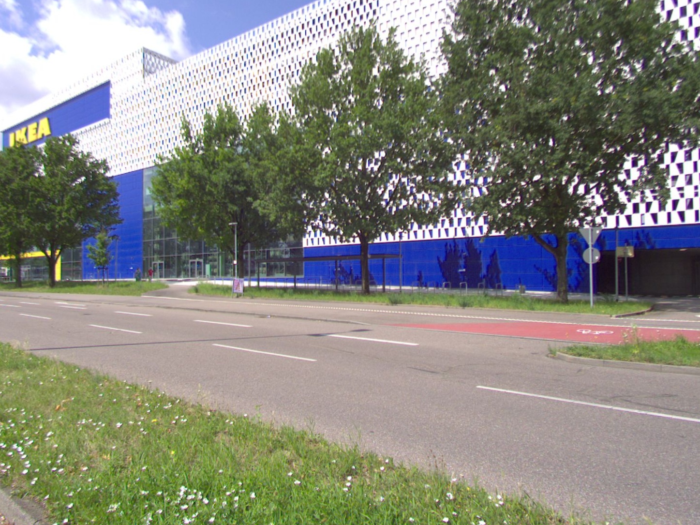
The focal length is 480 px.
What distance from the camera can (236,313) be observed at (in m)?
20.8

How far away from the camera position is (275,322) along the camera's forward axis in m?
17.8

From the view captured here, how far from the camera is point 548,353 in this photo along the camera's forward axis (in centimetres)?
1053

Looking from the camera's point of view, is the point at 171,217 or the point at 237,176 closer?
the point at 237,176

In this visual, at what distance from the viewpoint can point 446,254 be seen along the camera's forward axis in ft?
134

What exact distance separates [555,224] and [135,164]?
59.4 meters

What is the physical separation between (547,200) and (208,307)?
17237 millimetres

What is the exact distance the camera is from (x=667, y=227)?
32692 millimetres

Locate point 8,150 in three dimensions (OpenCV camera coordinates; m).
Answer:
(-38.23, -12.18, 51.69)

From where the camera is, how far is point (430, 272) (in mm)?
41661

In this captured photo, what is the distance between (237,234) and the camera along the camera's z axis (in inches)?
1552

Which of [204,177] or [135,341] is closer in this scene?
[135,341]

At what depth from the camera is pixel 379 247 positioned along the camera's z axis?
146 feet

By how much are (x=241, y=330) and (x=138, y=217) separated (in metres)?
58.8

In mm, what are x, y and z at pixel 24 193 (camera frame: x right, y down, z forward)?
(-29723, -6115, 42194)

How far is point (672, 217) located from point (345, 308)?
2370cm

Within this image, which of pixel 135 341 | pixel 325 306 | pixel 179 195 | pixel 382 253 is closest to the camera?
pixel 135 341

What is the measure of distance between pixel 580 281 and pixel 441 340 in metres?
26.8

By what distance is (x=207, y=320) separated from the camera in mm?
17880

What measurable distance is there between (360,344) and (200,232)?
28.1 meters

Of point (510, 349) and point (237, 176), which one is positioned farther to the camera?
point (237, 176)

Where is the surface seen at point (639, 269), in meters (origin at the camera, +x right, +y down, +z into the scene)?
(23.64, 0.52, 41.21)

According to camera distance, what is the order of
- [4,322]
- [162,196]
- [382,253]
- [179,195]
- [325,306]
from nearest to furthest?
[4,322] < [325,306] < [179,195] < [162,196] < [382,253]
